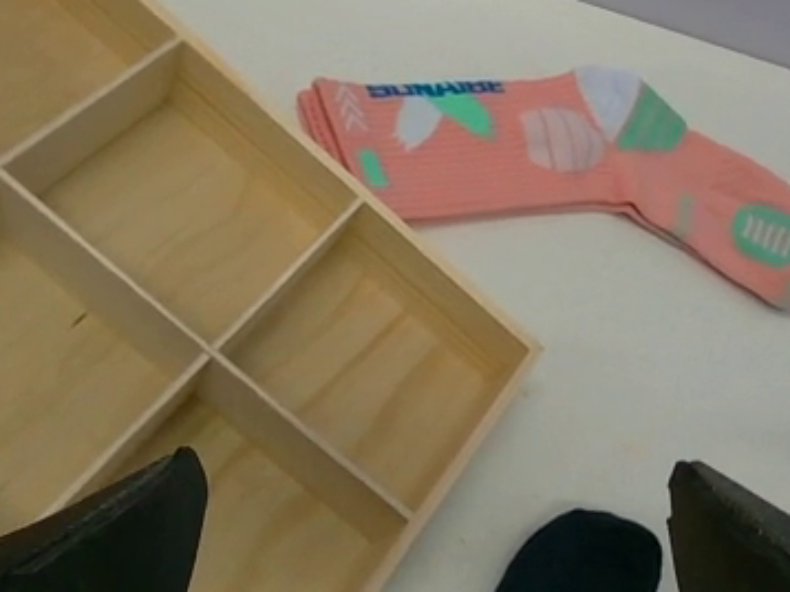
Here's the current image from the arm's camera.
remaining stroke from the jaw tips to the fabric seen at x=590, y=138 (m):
0.369
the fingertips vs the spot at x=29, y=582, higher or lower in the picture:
higher
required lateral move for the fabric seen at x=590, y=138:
right
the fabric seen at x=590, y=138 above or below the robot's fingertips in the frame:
above
